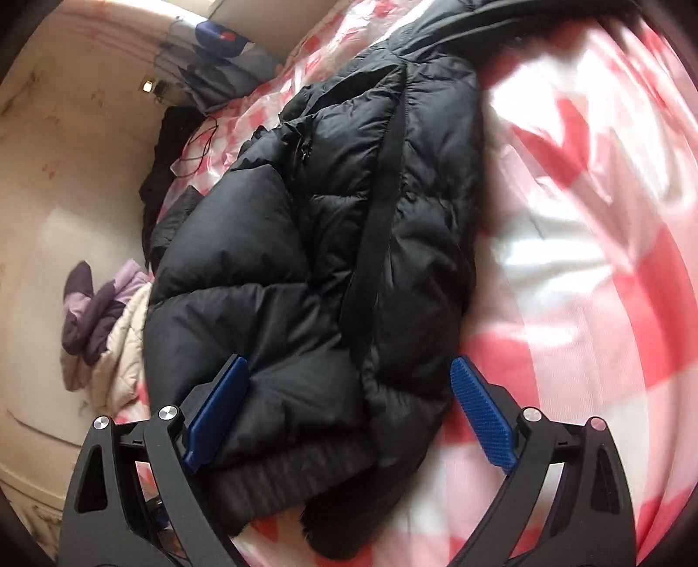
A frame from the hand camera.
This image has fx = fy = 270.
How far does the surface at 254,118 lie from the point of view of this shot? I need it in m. 0.605 m
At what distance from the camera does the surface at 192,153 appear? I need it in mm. 722 mm
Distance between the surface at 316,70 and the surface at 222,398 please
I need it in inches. 24.9 in
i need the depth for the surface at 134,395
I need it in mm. 409 mm
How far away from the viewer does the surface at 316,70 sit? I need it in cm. 45.1 cm
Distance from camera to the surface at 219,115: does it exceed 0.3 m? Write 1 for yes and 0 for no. 1
